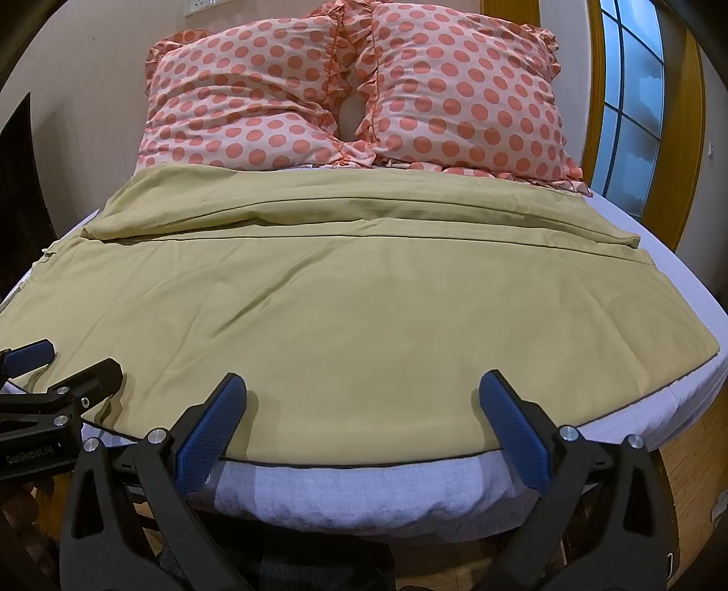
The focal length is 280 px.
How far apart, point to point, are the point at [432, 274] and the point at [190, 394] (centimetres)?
roughly 15.8 cm
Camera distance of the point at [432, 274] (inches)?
roughly 7.1 in
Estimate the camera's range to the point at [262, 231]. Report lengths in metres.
roughly 0.232 m
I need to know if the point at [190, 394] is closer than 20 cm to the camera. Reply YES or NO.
YES
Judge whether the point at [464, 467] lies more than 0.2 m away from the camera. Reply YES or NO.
NO
